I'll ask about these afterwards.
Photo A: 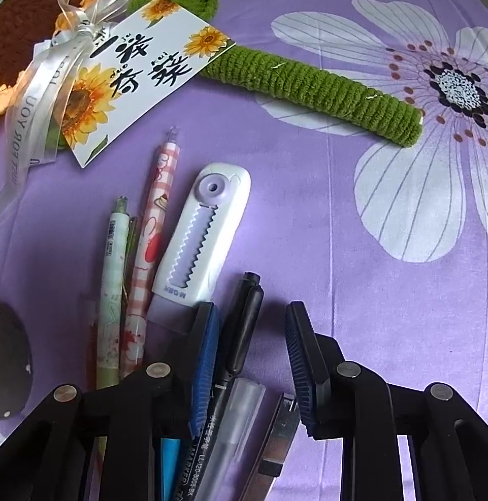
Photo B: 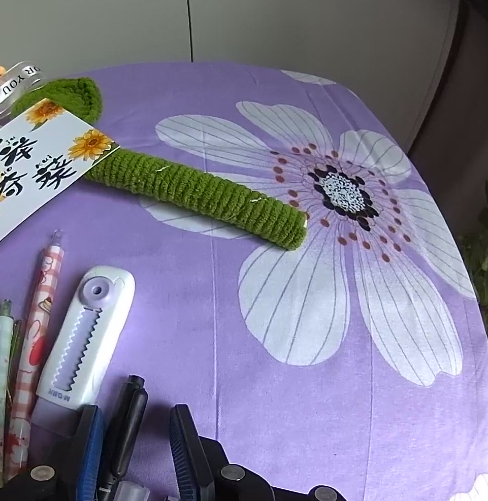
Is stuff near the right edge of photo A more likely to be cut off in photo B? no
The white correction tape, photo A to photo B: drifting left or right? left
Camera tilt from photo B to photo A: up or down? down
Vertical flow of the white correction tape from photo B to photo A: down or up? up
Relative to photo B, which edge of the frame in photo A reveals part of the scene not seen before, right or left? left
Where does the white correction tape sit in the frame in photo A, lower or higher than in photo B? higher
